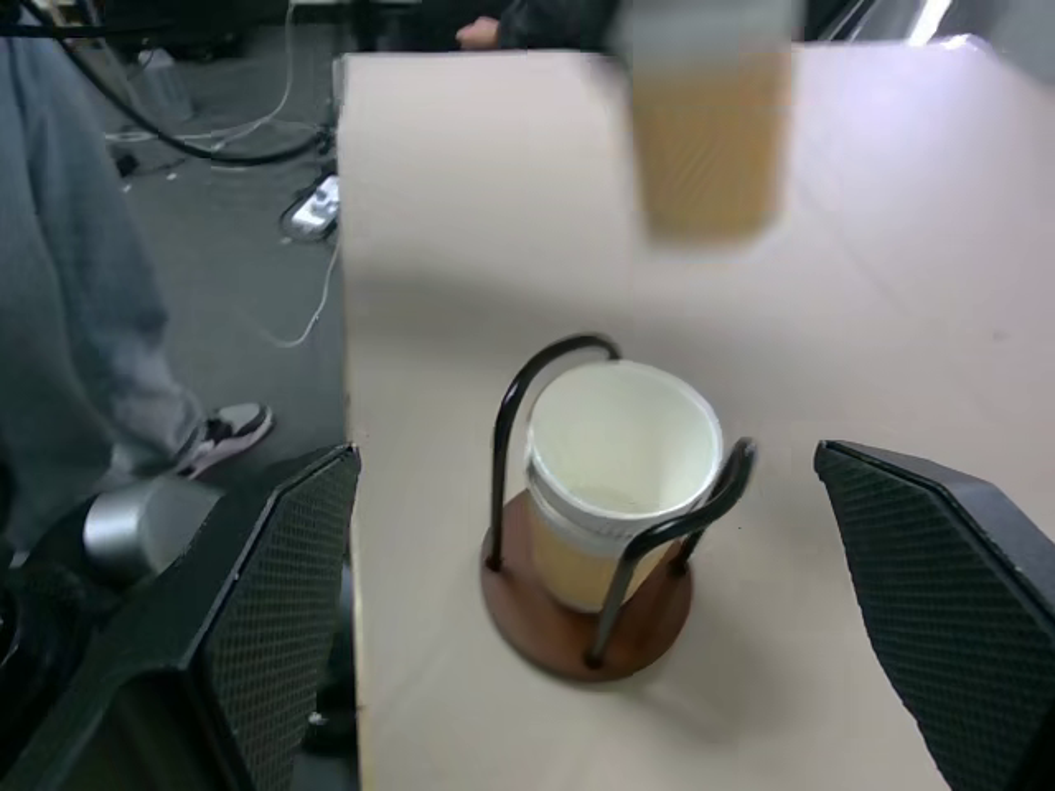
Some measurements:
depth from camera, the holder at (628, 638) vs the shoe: closer
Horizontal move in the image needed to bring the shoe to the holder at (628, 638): right.
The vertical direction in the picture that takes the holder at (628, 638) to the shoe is up.
